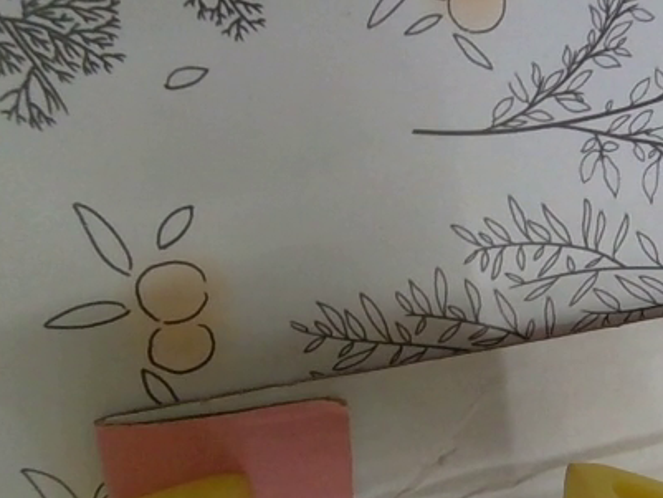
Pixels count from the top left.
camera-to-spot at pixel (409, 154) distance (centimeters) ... 9.3
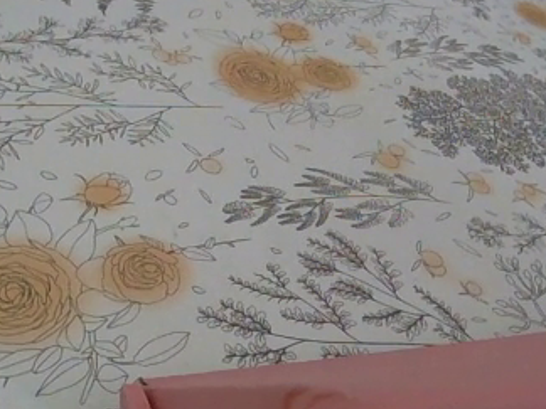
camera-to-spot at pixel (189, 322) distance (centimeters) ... 21.5
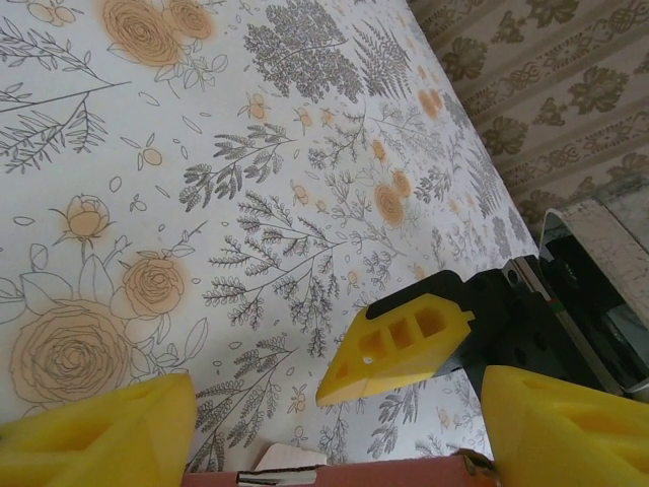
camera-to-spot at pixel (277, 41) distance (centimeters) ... 30.4
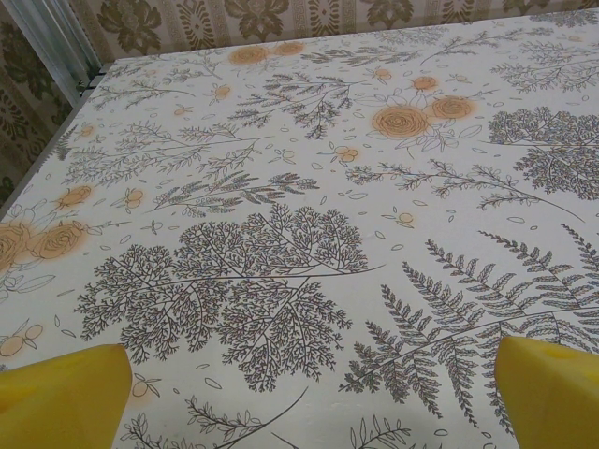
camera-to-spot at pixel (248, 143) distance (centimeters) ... 26.9
